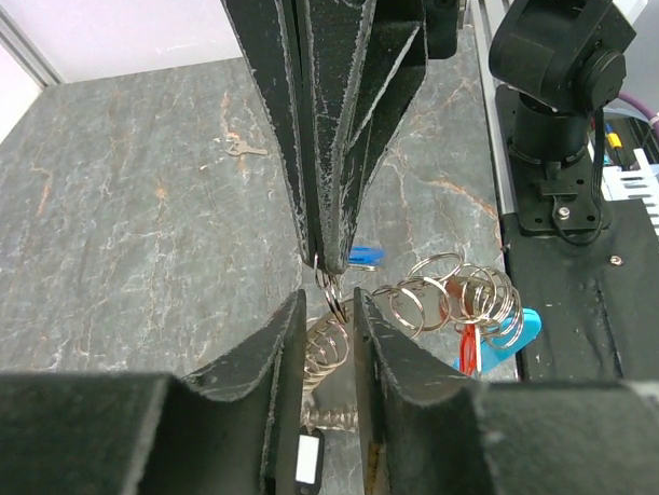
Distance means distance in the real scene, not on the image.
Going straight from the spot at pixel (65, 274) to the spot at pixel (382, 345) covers 46.3 cm.
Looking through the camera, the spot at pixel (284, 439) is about 9.5 cm away.
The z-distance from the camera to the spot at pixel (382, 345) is 9.6 cm.
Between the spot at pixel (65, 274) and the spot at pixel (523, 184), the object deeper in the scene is the spot at pixel (65, 274).
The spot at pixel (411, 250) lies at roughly 37.4 cm from the camera.
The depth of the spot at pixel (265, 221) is 43.2 cm.
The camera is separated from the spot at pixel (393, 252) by 37.7 cm.
